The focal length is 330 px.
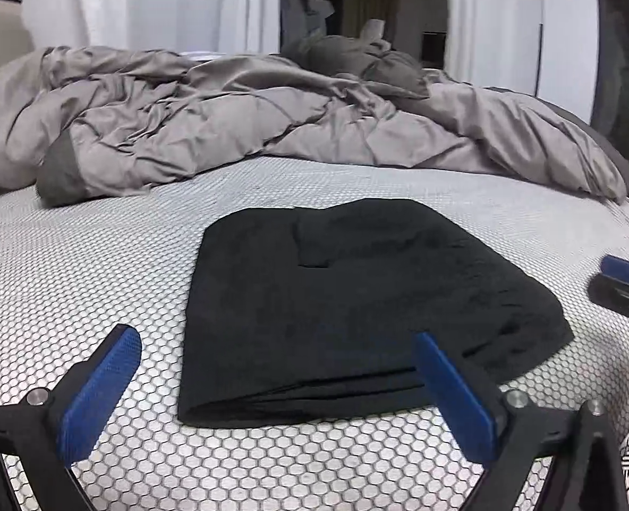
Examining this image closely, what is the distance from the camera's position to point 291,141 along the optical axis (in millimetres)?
761

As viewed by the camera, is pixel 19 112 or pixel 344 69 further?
pixel 344 69

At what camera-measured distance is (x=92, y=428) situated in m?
0.07

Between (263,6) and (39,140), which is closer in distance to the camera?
(39,140)

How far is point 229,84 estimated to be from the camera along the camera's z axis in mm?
793

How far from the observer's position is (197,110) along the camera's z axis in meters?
0.74

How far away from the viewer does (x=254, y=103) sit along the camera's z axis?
2.457ft

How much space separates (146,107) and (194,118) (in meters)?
0.17

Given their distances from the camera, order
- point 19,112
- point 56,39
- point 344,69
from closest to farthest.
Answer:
point 19,112 → point 344,69 → point 56,39

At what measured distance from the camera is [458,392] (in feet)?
0.30

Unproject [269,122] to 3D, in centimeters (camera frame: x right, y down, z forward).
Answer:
(-10.4, -32.2, 75.1)

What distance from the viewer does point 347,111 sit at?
0.79 metres

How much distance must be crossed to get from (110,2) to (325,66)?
1794 millimetres

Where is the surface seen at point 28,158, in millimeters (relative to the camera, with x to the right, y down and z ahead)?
(-686, -232, 553)

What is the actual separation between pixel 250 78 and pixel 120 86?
376 mm

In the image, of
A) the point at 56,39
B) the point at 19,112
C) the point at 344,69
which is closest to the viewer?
the point at 19,112

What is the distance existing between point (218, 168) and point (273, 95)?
0.808 feet

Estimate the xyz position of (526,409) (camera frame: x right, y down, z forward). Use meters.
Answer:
(0.060, 0.042, 0.070)

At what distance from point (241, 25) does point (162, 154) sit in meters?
1.66

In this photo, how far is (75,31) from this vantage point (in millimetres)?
1415

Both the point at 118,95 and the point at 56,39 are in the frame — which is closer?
the point at 118,95

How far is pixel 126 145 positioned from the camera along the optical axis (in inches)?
24.95

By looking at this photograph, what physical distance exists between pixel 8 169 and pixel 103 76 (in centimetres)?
38.7
